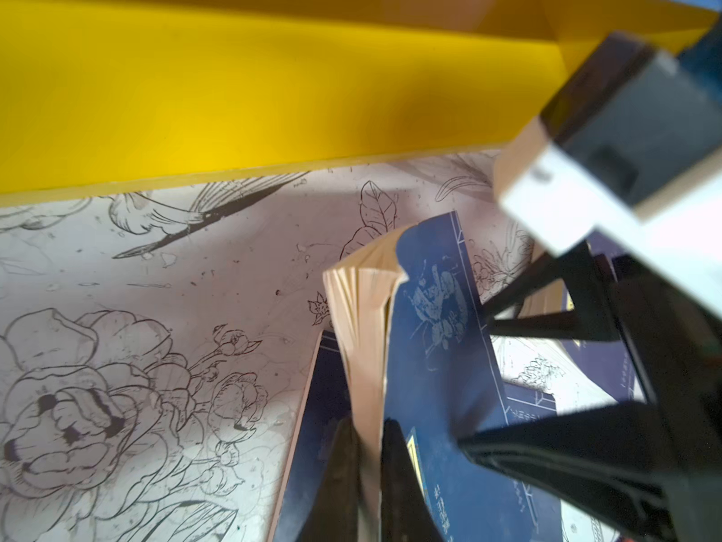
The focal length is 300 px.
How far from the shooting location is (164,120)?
0.558 ft

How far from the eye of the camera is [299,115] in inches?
7.83

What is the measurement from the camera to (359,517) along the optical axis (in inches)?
2.61

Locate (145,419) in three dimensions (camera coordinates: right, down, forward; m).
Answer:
(-0.101, 0.066, 0.148)

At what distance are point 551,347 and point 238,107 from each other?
0.924 ft

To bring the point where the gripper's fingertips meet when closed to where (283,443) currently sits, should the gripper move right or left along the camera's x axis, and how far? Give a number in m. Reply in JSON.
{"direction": "left", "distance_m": 0.044}

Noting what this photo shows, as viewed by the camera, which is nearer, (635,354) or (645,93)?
(645,93)

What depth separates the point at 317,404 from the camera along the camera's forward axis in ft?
0.57

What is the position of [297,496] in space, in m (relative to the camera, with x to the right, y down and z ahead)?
(-0.032, 0.107, 0.158)

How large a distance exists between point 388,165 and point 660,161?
0.558 feet

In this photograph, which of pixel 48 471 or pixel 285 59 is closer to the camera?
pixel 48 471

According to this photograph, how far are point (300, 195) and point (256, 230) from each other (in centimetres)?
3.5

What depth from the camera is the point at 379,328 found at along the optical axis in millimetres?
82

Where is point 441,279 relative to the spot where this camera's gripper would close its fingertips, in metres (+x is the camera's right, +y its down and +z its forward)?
(0.040, -0.045, 0.065)

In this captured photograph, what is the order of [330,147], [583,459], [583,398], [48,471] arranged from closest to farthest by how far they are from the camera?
1. [583,459]
2. [48,471]
3. [330,147]
4. [583,398]

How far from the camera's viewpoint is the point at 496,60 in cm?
28.1

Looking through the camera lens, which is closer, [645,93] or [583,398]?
[645,93]

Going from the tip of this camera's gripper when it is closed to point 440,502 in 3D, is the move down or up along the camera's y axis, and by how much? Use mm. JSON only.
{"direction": "down", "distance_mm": 42}

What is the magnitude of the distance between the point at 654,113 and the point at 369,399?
9.1cm

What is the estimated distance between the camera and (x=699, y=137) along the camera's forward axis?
0.06m

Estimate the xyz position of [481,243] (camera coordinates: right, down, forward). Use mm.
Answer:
(97, -21, 239)

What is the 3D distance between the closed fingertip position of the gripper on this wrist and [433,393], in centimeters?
5.2

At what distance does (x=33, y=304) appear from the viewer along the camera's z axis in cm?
14.4

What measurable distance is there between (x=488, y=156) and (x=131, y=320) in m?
0.28

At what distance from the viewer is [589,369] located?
231 mm

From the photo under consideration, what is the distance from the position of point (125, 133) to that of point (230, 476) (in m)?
0.17

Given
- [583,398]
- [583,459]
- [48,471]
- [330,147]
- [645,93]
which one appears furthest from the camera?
[583,398]
